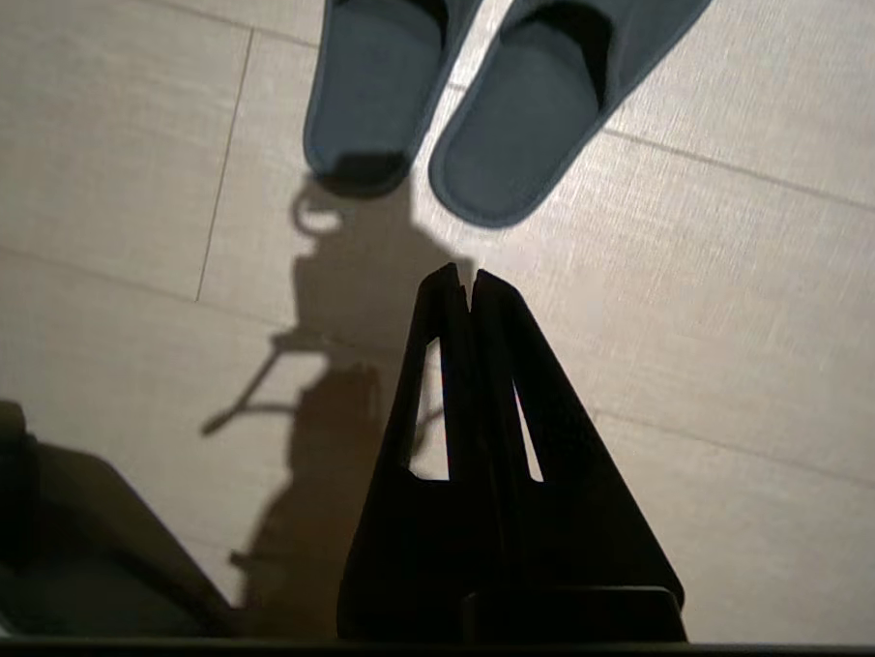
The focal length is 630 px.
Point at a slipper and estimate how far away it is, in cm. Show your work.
Location: (401, 2)
Edges: (322, 35), (442, 86)
Size in the image = √((442 - 322)² + (86 - 35)²) = 130 px
Real size ≈ 8.6 cm
Depth = focal length · real size / size in the image = 630 · 8.6 / 130 = 41.7 cm
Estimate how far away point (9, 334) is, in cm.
47.4
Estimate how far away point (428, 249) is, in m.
0.453
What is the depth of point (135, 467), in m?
0.496
